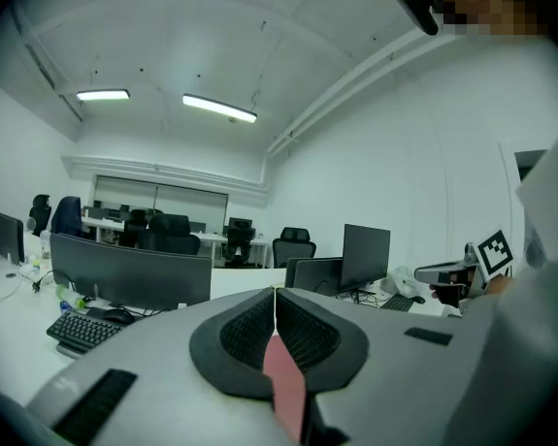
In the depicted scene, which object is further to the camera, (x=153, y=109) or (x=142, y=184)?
(x=142, y=184)

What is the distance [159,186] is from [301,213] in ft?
10.696

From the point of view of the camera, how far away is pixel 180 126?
8.588ft

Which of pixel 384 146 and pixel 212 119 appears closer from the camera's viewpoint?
pixel 384 146

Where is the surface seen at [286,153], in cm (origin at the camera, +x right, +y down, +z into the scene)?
(18.7, -161.1, 318.0)

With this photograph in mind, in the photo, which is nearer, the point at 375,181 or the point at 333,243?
the point at 375,181

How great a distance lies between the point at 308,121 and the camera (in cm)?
199.1

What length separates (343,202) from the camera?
68.69 inches

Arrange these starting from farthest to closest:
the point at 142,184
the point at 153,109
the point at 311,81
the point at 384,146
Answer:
the point at 142,184 → the point at 153,109 → the point at 311,81 → the point at 384,146

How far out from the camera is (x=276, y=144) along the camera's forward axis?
272.7 centimetres

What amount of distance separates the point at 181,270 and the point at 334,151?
2.226 m

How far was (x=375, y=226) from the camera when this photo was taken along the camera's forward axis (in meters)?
1.343

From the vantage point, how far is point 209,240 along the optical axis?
8.587 ft

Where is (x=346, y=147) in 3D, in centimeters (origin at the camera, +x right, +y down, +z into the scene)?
(91.3, -99.5, 171.8)

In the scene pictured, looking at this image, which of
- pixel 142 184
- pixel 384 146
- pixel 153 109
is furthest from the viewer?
pixel 142 184

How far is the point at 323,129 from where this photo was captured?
214.1cm

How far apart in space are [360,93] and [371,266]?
87.28 inches

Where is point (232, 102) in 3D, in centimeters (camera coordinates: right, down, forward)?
(-87.0, -228.4, 218.9)

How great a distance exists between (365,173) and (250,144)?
300.0 cm

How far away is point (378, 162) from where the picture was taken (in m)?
1.321

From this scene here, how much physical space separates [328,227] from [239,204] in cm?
238.1

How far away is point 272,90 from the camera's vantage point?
6.321ft

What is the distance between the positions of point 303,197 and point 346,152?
1031 mm
